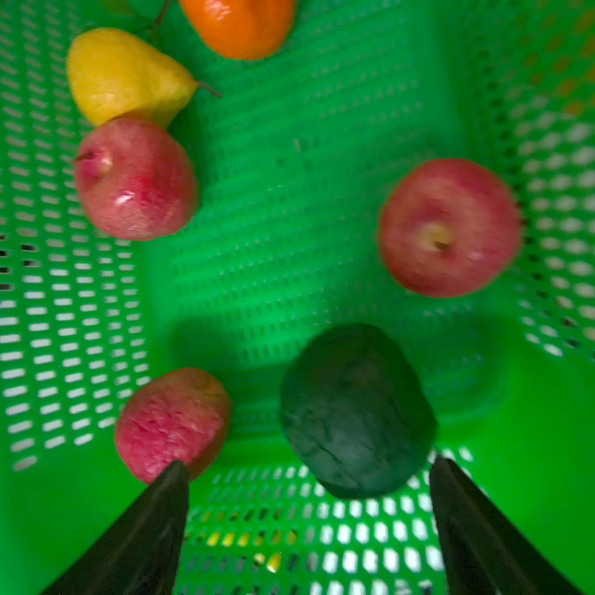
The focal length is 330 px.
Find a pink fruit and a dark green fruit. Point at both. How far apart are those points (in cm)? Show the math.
Pink fruit: pixel (172, 419), depth ≈ 15.7 cm
Dark green fruit: pixel (356, 412), depth ≈ 12.1 cm
Gap in the image plane ≈ 8.3 cm
Depth gap = 15.7 - 12.1 = 3.6 cm
Straight-line distance = √(gap in the image plane² + depth gap²) = √(8.3² + 3.6²) = 9.0 cm
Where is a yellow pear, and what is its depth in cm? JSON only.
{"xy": [124, 75], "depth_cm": 17.5}
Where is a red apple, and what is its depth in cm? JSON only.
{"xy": [448, 227], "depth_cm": 12.8}
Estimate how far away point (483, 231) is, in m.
0.125
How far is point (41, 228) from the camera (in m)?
0.167
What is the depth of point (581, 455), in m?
0.114
